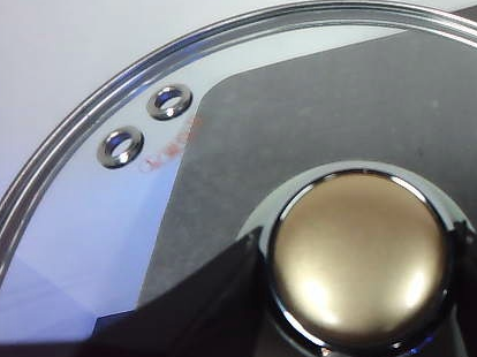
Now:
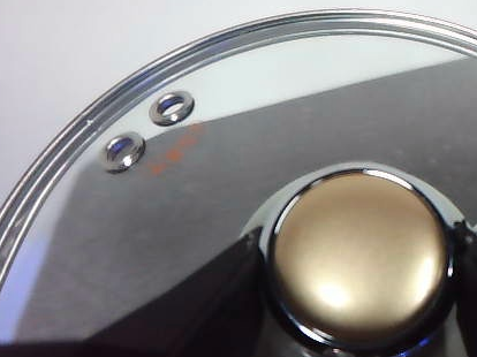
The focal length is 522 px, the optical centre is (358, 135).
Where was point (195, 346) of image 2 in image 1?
on the gripper
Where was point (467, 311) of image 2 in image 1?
on the gripper
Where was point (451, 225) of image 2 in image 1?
on the gripper
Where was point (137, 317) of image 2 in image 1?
on the gripper
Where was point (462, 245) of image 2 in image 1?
on the gripper
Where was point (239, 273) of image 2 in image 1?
on the gripper
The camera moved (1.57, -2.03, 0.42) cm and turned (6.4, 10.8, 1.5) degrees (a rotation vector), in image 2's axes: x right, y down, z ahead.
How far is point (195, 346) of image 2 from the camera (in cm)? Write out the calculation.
Match in image 1: it moves with the camera, so can't triangulate
Depth by eye ≈ 8.3 cm
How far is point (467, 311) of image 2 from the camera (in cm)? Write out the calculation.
Match in image 1: it moves with the camera, so can't triangulate
Depth by eye ≈ 10.9 cm
